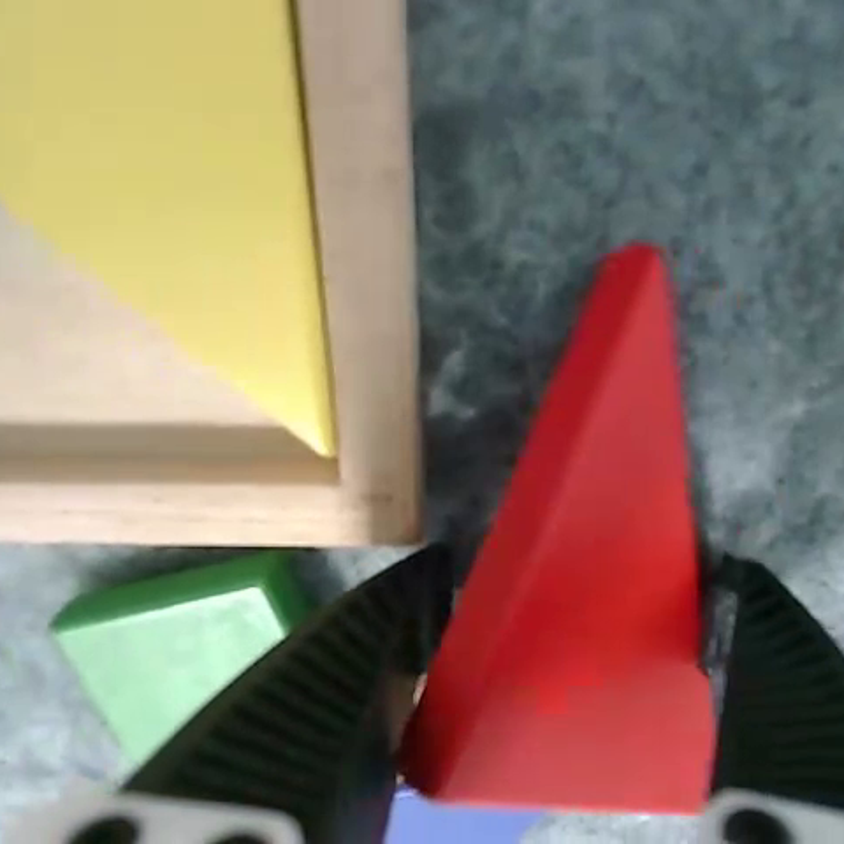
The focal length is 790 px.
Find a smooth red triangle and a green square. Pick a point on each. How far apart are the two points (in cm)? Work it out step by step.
Smooth red triangle: pixel (567, 695), depth ≈ 10.3 cm
Green square: pixel (153, 646), depth ≈ 11.7 cm
Difference in the image plane ≈ 6.0 cm
Depth difference = 11.7 - 10.3 = 1.4 cm
Total distance = √(difference in the image plane² + depth difference²) = √(6.0² + 1.4²) = 6.2 cm
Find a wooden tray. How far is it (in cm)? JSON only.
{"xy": [71, 429], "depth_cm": 11.0}
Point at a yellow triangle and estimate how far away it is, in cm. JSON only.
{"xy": [134, 127], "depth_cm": 8.7}
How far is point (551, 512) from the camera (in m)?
0.094
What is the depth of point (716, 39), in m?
0.091
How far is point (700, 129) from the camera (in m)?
0.095
